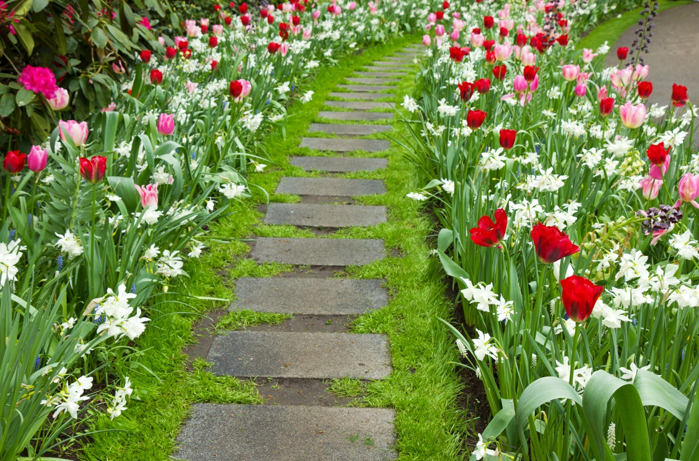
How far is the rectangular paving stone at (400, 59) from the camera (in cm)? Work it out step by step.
Endpoints: (384, 57), (413, 58)
Physical size ≈ 39.1 cm
Size in pixels = √((413 - 384)² + (58 - 57)²) = 29 px
Focal length ≈ 600 px
Depth = focal length · physical size / size in pixels = 600 · 39.1 / 29 = 809.0 cm
